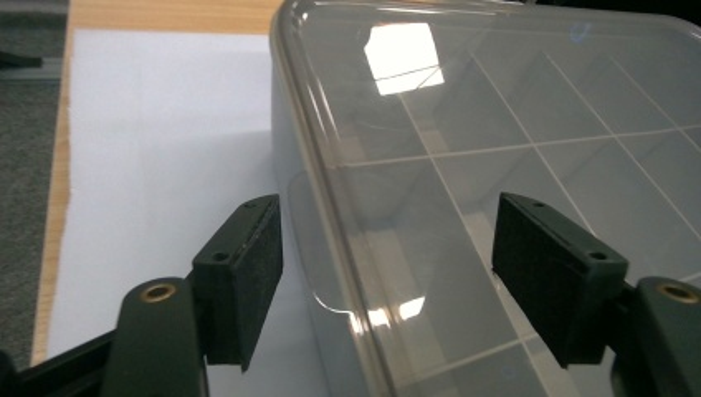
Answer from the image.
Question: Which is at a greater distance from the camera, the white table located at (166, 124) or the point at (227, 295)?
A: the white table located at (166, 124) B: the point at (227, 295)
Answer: A

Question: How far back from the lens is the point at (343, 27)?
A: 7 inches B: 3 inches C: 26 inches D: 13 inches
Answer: A

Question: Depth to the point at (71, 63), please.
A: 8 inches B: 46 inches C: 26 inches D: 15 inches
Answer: A

